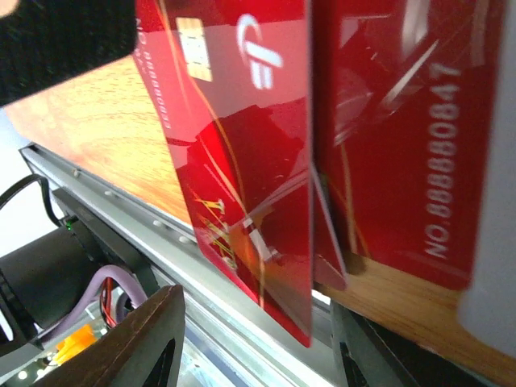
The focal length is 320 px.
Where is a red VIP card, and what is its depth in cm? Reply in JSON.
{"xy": [405, 68], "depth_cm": 3.6}
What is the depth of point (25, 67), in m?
0.04
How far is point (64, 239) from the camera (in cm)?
23.6
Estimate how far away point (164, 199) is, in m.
0.12
